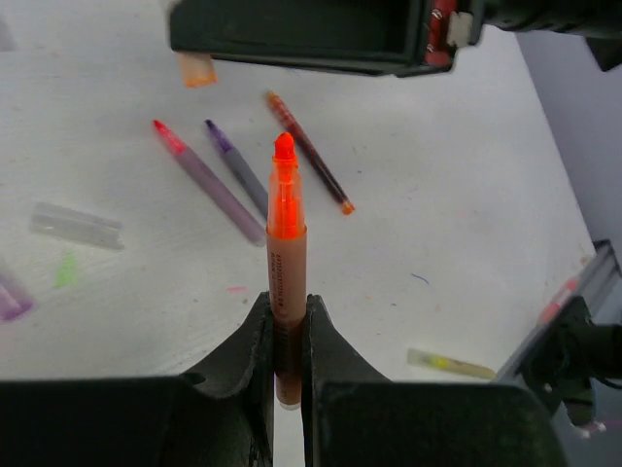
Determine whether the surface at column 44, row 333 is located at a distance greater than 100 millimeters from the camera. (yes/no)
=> Yes.
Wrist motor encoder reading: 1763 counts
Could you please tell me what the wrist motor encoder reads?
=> 1763 counts
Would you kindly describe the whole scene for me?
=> A dark gripper holds an uncapped orange marker upright above a white surface. Several other markers in colours such as pink, purple and yellow lie scattered around, along with a few small coloured marks. Another dark mechanical arm or gripper reaches in from the top right, with a small orange-tipped piece near its end.
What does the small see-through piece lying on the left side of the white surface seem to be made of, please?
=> Clear plastic
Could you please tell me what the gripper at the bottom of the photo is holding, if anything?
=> An uncapped orange marker
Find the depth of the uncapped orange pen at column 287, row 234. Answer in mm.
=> The estimated depth of the uncapped orange pen at column 287, row 234 from the camera is 97 millimeters.
